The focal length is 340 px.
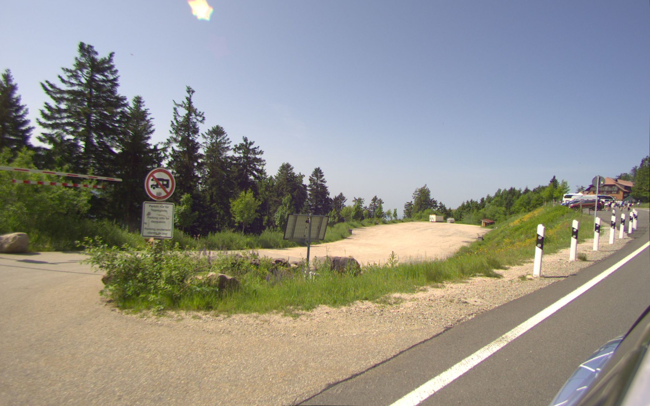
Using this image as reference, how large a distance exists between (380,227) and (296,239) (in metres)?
66.3

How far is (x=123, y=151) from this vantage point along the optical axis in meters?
41.0

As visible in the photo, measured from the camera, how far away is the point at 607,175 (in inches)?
716

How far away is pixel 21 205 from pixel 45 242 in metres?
1.84

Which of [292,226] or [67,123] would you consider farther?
[67,123]

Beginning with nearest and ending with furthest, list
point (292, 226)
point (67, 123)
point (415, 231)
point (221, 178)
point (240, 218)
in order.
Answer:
1. point (292, 226)
2. point (240, 218)
3. point (67, 123)
4. point (221, 178)
5. point (415, 231)

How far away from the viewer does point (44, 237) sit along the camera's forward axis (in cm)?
1341

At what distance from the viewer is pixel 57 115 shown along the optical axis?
130 ft

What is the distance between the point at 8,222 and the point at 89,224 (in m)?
3.15

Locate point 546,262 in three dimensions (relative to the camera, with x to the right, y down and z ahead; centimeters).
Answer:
(582, 156, 866)

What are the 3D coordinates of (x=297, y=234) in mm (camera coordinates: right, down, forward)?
(-892, 1331, 13109)

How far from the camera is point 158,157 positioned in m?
42.3

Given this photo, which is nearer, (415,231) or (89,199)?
(89,199)

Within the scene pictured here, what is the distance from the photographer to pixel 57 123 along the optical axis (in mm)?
39680

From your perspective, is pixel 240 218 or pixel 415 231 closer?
pixel 240 218

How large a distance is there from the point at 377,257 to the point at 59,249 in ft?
79.3

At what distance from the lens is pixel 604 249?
35.0 feet

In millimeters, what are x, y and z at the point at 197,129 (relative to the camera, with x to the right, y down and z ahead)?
(-18946, -10321, 51902)

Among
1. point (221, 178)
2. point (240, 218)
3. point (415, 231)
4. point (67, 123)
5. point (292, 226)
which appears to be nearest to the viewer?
point (292, 226)

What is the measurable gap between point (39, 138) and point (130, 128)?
1057 centimetres

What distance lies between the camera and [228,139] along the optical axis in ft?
214

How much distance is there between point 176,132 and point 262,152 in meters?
22.6

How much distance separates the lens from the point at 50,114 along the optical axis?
3783cm
